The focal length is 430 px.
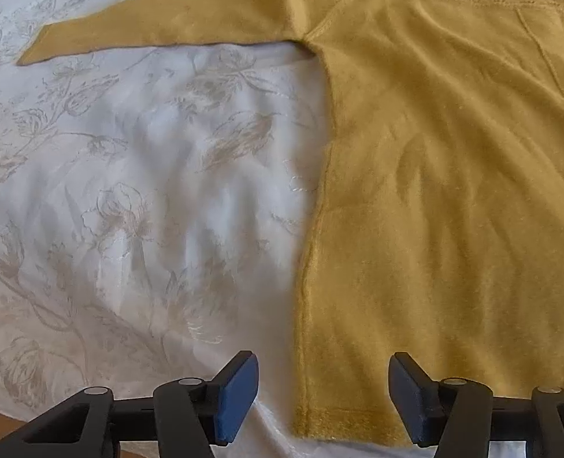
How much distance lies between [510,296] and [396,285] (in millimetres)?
64

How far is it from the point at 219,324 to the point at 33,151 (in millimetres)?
238

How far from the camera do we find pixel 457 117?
0.269m

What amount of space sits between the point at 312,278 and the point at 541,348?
5.21 inches

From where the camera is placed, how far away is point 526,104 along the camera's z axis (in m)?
0.265

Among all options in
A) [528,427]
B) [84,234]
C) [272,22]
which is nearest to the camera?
[528,427]

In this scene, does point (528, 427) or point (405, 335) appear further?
point (405, 335)

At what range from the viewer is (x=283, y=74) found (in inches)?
13.07

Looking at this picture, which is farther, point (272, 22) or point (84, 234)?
point (272, 22)

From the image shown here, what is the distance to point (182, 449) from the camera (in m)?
0.071

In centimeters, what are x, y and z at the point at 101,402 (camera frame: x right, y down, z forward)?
(-4.3, 3.9, 8.7)

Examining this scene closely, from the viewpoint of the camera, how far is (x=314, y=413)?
0.205m

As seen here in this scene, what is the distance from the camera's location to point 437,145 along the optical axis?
0.261 metres

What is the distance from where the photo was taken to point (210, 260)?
9.90 inches

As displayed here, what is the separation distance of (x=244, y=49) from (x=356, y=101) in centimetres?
13.4

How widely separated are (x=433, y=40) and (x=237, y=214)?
0.224 m

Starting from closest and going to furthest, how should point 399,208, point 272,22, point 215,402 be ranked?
point 215,402 < point 399,208 < point 272,22

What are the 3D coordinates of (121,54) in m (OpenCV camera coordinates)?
(-0.172, -0.185, 0.404)

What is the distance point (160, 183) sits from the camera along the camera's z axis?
0.288 m

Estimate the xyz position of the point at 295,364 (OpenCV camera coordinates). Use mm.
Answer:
(6, 70, 216)

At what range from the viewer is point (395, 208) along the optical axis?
0.241 m

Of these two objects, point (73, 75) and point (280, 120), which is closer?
point (280, 120)

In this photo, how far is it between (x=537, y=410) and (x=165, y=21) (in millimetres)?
470
